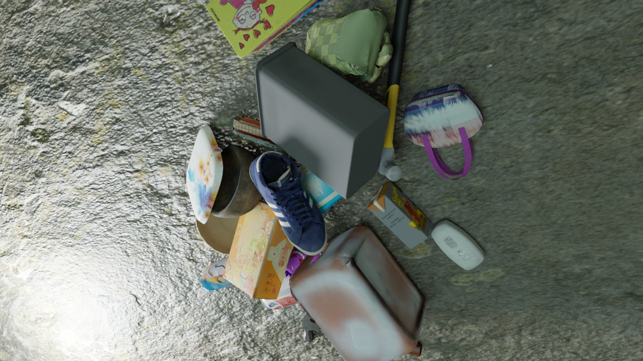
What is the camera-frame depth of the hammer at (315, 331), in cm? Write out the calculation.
Edges: (302, 327), (420, 355)
True size across the view ≈ 29.7 cm
Apparent size = √((420 - 302)² + (355 - 327)²) = 121 px
Focal length ≈ 460 px
Distance from the camera = focal length · true size / apparent size = 460 · 29.7 / 121 = 112.9 cm
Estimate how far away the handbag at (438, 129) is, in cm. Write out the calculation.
Edges: (450, 84), (450, 178)
True size across the view ≈ 17.2 cm
Apparent size = 178 - 84 = 94 px
Distance from the camera = focal length · true size / apparent size = 460 · 17.2 / 94 = 84.2 cm
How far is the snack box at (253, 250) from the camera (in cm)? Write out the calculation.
Edges: (271, 209), (247, 294)
True size across the view ≈ 19.6 cm
Apparent size = √((271 - 247)² + (294 - 209)²) = 88 px
Distance from the camera = focal length · true size / apparent size = 460 · 19.6 / 88 = 102.5 cm
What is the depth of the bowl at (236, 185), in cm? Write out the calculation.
Edges: (241, 147), (229, 218)
True size across the view ≈ 15.9 cm
Apparent size = √((241 - 229)² + (218 - 147)²) = 72 px
Distance from the camera = focal length · true size / apparent size = 460 · 15.9 / 72 = 101.6 cm
